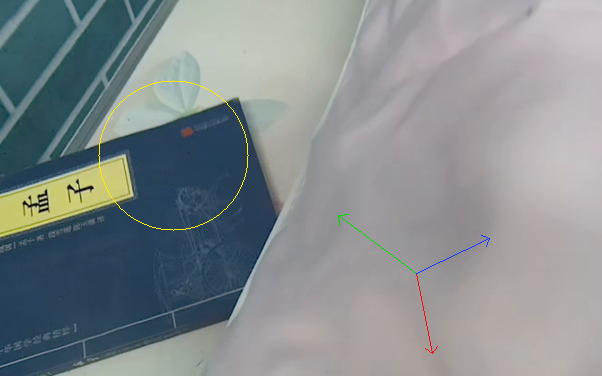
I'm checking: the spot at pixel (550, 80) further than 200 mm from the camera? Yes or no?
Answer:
no
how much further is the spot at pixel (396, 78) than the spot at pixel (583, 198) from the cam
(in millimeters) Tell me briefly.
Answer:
60 mm.
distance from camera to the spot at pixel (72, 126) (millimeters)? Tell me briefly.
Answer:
Depth: 404 mm.
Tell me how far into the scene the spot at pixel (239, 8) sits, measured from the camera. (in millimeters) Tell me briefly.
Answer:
About 398 mm.
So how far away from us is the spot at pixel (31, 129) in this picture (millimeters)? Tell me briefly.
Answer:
364 mm, roughly.
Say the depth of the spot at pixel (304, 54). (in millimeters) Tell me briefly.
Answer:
Around 359 mm.
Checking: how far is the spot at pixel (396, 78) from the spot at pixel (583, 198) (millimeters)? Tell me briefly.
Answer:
approx 77 mm
